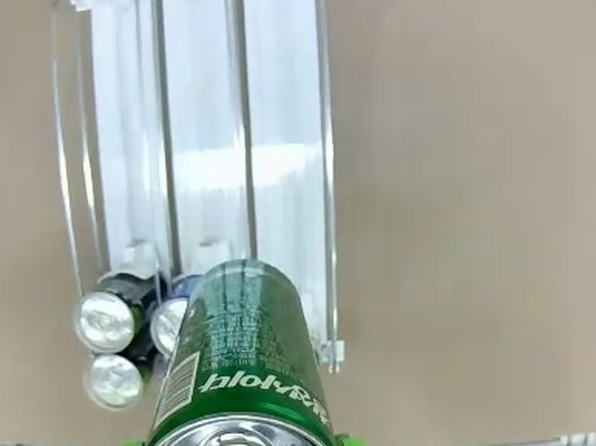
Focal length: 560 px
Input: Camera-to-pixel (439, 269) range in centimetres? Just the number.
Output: 53.2
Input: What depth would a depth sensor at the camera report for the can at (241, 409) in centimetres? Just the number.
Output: 11.5
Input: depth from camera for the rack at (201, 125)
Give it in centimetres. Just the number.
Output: 51.1
